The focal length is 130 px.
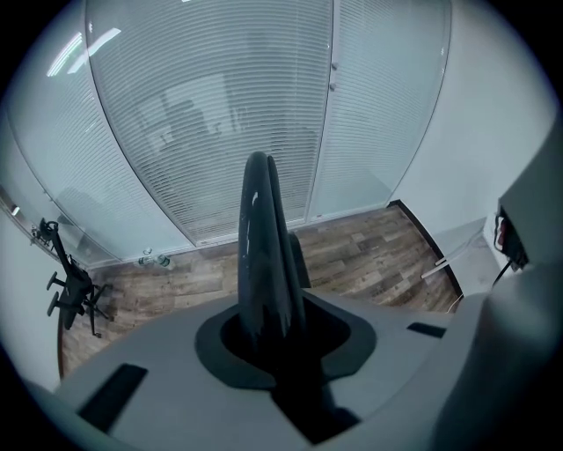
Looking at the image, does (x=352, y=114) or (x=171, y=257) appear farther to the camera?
(x=171, y=257)

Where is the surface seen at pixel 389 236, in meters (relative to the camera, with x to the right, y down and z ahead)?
(1.260, 0.119, 1.302)

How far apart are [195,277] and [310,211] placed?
4.041 feet

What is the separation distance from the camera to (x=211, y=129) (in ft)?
1.773

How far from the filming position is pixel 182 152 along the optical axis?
1.889 ft

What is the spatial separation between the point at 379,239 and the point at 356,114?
4.053 ft

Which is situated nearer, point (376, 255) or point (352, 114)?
point (352, 114)

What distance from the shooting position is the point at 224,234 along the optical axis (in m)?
1.208

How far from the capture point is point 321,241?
48.94 inches

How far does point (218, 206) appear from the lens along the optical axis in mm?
937

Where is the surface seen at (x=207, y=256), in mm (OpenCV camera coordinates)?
(-711, 293, 1172)

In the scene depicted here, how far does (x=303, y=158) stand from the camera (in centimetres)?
82.1

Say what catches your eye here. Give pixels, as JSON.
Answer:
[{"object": "chair", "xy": [77, 286]}]

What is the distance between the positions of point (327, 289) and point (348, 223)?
2.598 ft

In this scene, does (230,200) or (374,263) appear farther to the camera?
(374,263)

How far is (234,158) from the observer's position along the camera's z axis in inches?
27.65

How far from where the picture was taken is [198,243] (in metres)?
1.181

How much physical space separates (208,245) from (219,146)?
3.090 feet
